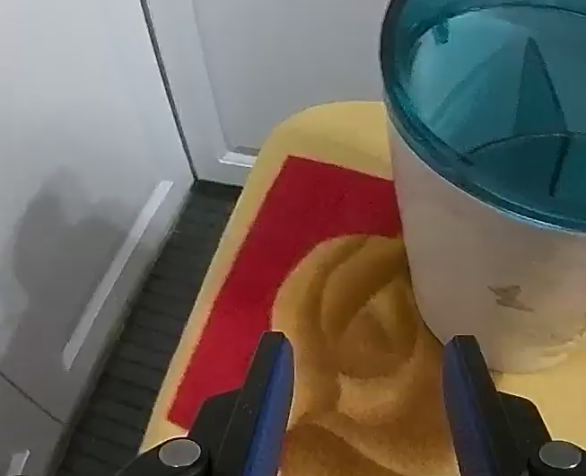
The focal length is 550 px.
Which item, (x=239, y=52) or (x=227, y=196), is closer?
(x=239, y=52)

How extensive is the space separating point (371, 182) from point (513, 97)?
0.107m

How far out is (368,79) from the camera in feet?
2.213

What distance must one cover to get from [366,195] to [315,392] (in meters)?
0.111

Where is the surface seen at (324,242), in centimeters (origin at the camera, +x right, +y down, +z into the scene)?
(1.5, 0.2, 27.0)

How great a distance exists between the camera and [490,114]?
7.85 inches

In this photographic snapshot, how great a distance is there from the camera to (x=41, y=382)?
640 mm

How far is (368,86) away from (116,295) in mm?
462

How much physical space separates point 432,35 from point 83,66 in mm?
543

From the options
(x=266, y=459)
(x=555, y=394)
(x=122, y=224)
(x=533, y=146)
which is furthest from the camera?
(x=122, y=224)

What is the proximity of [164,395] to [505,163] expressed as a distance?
0.167 metres

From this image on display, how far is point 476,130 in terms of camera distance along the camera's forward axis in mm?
200

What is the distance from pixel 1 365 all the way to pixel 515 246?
1.960 ft

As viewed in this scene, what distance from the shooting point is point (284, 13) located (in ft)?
2.090

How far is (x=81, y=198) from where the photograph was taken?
67.0cm

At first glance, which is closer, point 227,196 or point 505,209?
point 505,209

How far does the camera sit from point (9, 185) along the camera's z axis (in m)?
0.538

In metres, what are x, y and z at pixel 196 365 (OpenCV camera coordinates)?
(-0.043, 0.056, 0.236)

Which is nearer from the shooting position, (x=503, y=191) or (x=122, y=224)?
(x=503, y=191)

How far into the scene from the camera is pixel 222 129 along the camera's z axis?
844 mm

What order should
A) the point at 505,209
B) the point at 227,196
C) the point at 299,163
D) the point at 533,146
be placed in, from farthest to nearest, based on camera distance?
the point at 227,196
the point at 299,163
the point at 533,146
the point at 505,209

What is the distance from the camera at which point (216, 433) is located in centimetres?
8.9

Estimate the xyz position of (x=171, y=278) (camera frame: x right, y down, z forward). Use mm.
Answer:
(-196, 66, 875)
